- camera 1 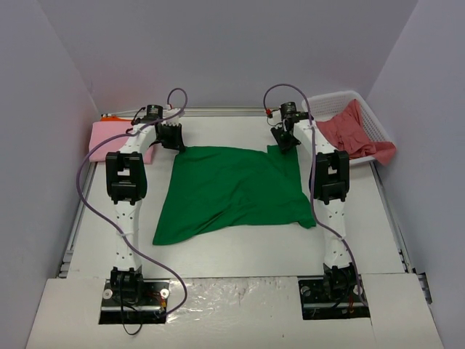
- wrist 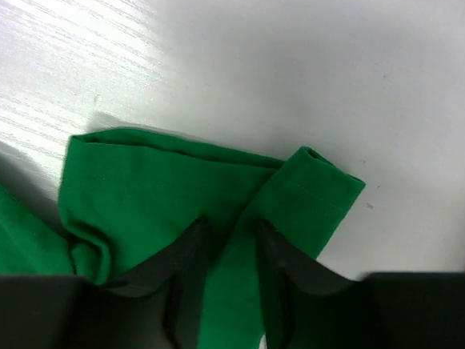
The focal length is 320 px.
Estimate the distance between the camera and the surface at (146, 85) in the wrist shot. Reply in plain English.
Relative to the camera, the surface at (146, 85) in the wrist shot sits at a depth of 12 cm.
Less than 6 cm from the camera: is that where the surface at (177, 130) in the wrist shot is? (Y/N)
N.
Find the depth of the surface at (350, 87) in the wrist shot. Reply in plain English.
The camera's distance to the surface at (350, 87) in the wrist shot comes out to 13 cm.
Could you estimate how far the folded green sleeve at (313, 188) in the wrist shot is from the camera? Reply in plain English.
The distance from the camera to the folded green sleeve at (313, 188) in the wrist shot is 14 cm.
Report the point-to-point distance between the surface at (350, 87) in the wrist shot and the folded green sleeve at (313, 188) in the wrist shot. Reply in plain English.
The surface at (350, 87) in the wrist shot and the folded green sleeve at (313, 188) in the wrist shot sit about 5 cm from each other.
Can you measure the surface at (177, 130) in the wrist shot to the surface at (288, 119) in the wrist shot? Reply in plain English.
Measured in 3D, the distance from the surface at (177, 130) in the wrist shot to the surface at (288, 119) in the wrist shot is 5 cm.
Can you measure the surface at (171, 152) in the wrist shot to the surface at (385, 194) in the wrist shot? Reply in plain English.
The distance of the surface at (171, 152) in the wrist shot from the surface at (385, 194) in the wrist shot is about 11 cm.
